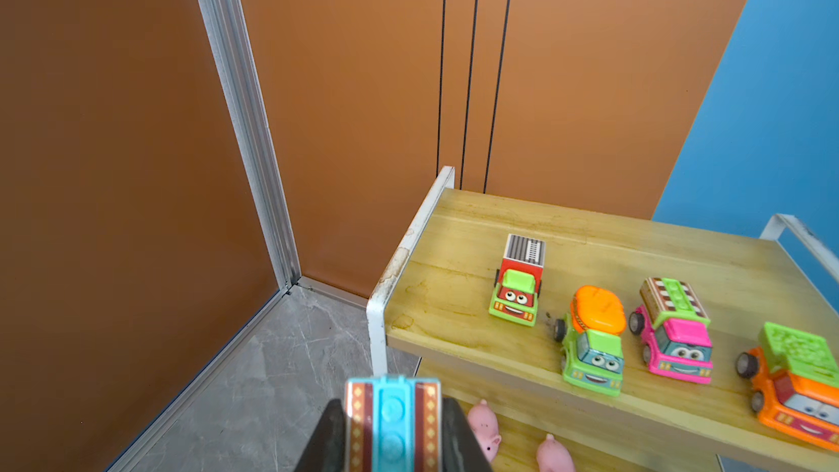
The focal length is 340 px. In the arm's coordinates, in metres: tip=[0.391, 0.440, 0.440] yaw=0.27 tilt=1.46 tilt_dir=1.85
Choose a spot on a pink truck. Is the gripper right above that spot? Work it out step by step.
Pink truck: pixel (670, 321)
Spot straight below the gripper: (389, 415)
Gap right in the picture ≈ 0.156 m
Gap up in the picture ≈ 0.080 m
Picture right, in the arm's axes = (cos(yaw), sin(yaw)) = (cos(0.27), sin(0.27)) = (0.964, 0.267)
Picture up, in the arm's axes = (-sin(yaw), cos(yaw)) = (-0.267, 0.964)
Move = gap right × picture right + gap up × picture up = 0.156 × (0.964, 0.267) + 0.080 × (-0.267, 0.964) = (0.129, 0.119) m
New position = tip + move = (0.391, 0.440) + (0.129, 0.119) = (0.520, 0.559) m
Length of the move = √(0.129² + 0.119²) = 0.176 m
Lined up (within 0.02 m)? 0.176 ≥ 0.02, so no
